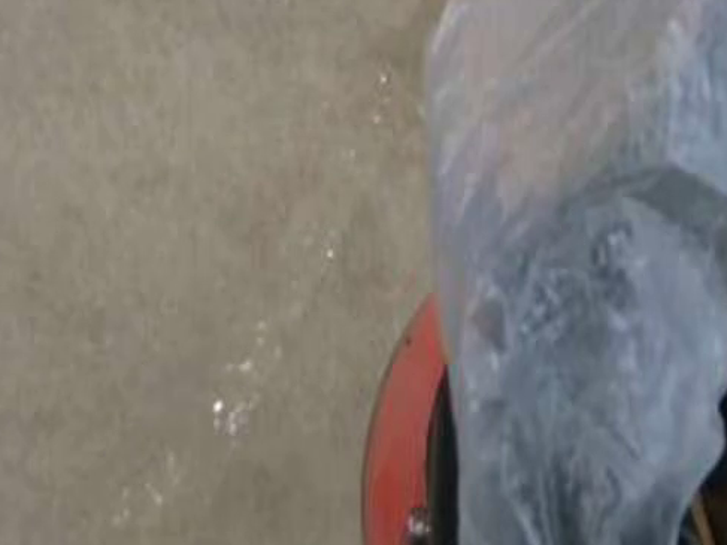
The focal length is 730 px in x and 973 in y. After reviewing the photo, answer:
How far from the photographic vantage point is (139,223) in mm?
572

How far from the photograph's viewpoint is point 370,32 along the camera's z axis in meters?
0.71

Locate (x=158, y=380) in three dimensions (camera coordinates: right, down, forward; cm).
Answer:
(-13.6, 5.6, 51.5)

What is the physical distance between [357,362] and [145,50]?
28.1cm

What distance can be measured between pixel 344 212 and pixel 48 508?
267mm

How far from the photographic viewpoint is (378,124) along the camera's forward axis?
656mm

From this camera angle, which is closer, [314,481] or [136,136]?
[314,481]

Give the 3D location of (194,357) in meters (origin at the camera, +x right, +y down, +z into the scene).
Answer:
(-0.115, 0.046, 0.526)

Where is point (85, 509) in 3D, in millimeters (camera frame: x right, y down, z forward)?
(-169, 111, 467)

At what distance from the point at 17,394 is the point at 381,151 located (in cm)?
30.9

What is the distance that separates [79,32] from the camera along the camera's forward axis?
0.66 m

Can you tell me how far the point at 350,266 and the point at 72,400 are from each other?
20.7cm

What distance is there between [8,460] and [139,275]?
0.421 ft

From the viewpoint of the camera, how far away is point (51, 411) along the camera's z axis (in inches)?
19.51

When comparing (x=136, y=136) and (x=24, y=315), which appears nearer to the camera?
(x=24, y=315)

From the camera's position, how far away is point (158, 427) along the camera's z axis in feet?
1.64

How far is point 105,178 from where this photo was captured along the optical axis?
587mm

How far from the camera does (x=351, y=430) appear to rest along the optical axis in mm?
514

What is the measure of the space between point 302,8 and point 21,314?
0.33 m

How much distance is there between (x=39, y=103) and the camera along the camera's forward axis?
612 millimetres
